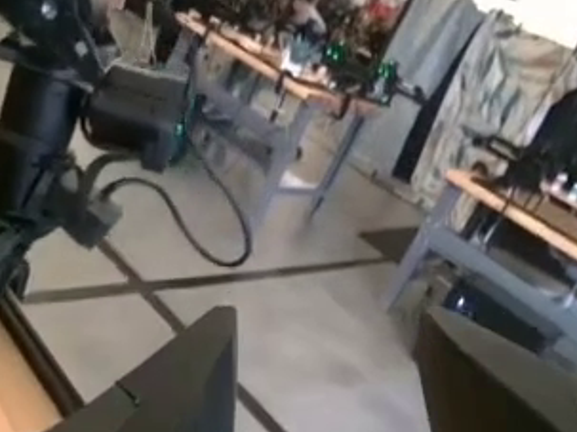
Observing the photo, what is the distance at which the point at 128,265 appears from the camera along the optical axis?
2.61 meters

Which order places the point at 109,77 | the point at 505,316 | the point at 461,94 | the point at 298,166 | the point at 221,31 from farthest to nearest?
1. the point at 461,94
2. the point at 298,166
3. the point at 221,31
4. the point at 505,316
5. the point at 109,77

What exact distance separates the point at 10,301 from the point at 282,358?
179.7 cm

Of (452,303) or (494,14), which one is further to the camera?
(494,14)

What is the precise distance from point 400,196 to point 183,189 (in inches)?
101.08

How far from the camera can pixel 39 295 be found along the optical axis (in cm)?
215.2

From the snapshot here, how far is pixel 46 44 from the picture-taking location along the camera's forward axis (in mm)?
457

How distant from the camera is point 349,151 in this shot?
13.493ft

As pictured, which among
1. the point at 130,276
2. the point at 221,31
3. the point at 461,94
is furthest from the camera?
the point at 461,94

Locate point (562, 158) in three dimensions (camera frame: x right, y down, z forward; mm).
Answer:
(1394, -289, 3182)

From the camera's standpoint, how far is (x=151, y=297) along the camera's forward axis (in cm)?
245.6

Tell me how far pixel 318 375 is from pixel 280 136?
168.2 cm

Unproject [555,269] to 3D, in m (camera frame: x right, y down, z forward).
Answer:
(1.366, 0.276, 3.186)

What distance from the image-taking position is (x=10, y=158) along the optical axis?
475mm

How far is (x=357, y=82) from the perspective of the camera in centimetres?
389.8

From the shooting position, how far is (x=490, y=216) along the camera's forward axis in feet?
10.86

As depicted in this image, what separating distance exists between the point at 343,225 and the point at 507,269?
1.38m

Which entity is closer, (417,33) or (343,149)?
(343,149)

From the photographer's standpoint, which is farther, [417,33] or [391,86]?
[417,33]

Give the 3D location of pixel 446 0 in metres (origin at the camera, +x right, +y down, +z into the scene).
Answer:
(1.232, -1.682, 4.904)

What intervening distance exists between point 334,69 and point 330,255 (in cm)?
117.4

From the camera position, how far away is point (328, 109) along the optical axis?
12.087ft

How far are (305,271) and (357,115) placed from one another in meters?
1.21
